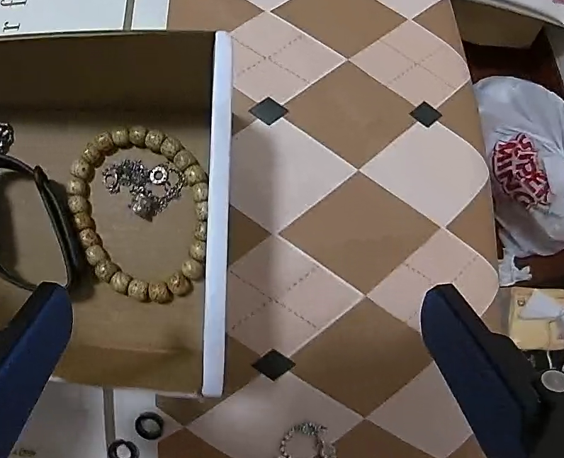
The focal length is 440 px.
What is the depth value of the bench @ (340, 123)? 212 mm
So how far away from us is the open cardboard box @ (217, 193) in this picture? 129 mm
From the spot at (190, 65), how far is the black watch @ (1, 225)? 125 mm
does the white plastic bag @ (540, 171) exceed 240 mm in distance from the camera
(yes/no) yes
